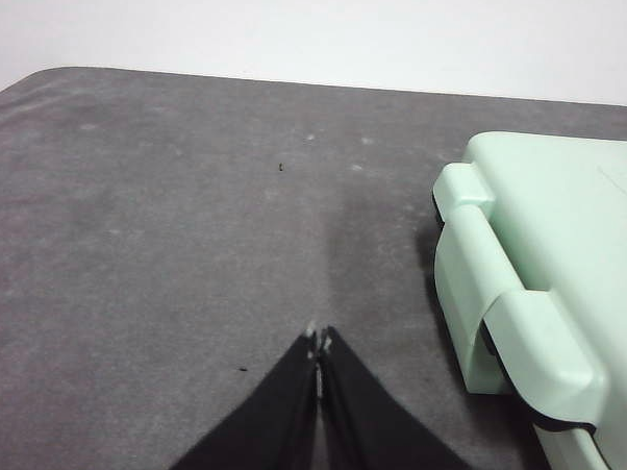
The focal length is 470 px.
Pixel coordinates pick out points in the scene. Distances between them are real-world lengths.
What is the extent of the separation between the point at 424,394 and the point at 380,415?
18.6 centimetres

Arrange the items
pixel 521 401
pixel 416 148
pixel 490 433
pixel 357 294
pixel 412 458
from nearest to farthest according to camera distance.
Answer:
pixel 412 458
pixel 521 401
pixel 490 433
pixel 357 294
pixel 416 148

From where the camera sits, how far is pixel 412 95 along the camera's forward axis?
675 millimetres

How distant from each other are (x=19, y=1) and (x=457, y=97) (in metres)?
0.605

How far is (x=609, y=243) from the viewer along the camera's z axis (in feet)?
0.728

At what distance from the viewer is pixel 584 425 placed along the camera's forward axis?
0.174m

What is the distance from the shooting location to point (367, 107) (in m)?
0.618

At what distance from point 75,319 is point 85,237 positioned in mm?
85

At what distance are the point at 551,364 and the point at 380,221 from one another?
8.93 inches

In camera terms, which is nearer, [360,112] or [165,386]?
[165,386]

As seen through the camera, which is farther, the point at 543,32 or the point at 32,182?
the point at 543,32

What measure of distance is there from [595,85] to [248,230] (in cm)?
60.9

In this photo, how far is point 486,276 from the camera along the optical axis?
0.224m

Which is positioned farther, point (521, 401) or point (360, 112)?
point (360, 112)

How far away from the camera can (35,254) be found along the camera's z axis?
324 mm

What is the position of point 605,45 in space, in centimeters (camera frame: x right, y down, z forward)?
(41.0, -26.6, 65.8)

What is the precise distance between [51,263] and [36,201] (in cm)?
8.8

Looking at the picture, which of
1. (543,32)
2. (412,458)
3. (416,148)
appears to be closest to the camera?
(412,458)

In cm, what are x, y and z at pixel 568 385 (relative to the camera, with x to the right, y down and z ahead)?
(9.1, 5.3, 16.9)

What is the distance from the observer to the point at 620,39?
2.139ft

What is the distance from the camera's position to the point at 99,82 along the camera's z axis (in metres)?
0.624

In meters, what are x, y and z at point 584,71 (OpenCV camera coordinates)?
(0.392, -0.237, 0.680)

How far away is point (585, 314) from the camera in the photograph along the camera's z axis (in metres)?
0.186
